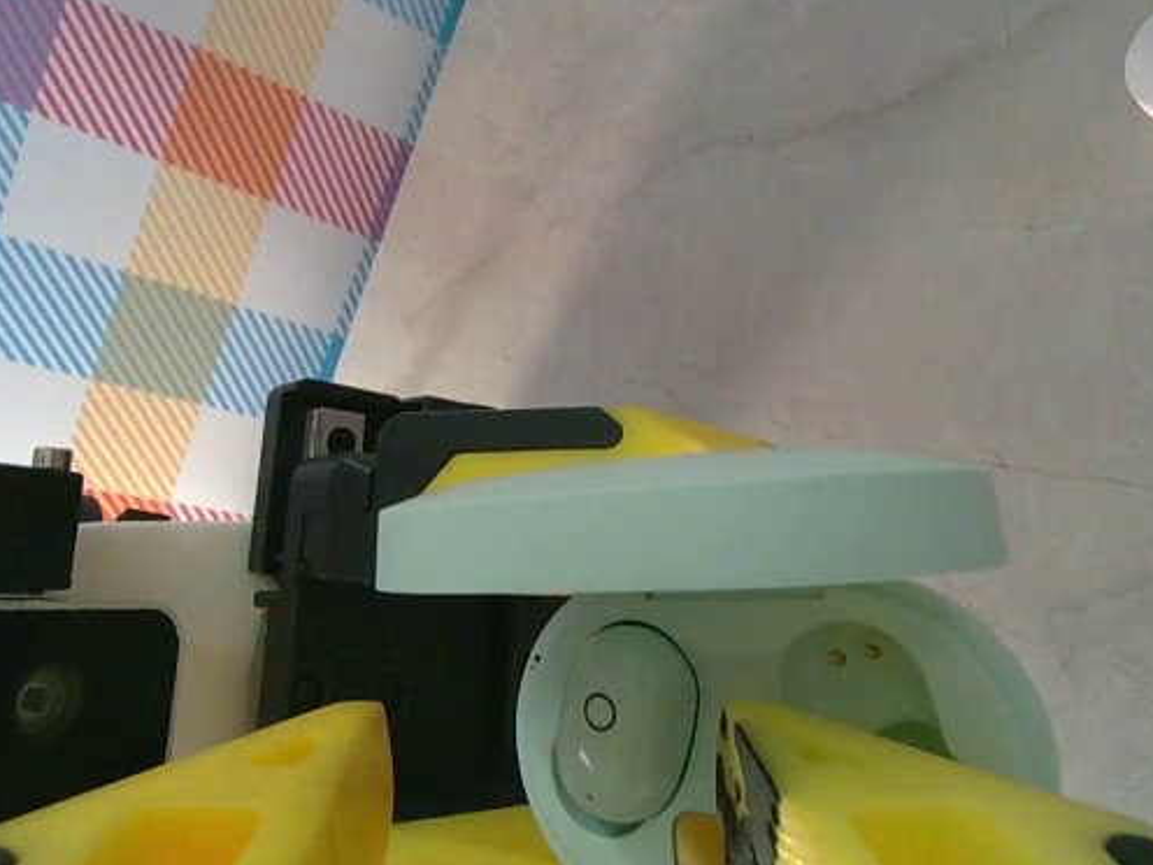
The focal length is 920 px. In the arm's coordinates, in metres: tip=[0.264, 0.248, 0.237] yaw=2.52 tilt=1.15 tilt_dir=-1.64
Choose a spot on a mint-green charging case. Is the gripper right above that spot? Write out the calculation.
Mint-green charging case: pixel (747, 649)
Going straight down, the gripper lands at: (641, 754)
Gap right in the picture ≈ 0.012 m
Gap up in the picture ≈ 0.010 m
Picture right, in the arm's axes = (cos(yaw), sin(yaw)) = (cos(2.52), sin(2.52)) = (-0.813, 0.582)
Picture up, in the arm's axes = (-sin(yaw), cos(yaw)) = (-0.582, -0.813)
Move = gap right × picture right + gap up × picture up = 0.012 × (-0.813, 0.582) + 0.010 × (-0.582, -0.813) = (-0.016, -0.001) m
Goal = tip + move = (0.264, 0.248) + (-0.016, -0.001) = (0.248, 0.247) m
Length of the move = √((-0.016)² + (-0.001)²) = 0.016 m
Lined up (within 0.02 m)? 0.016 < 0.02, so yes
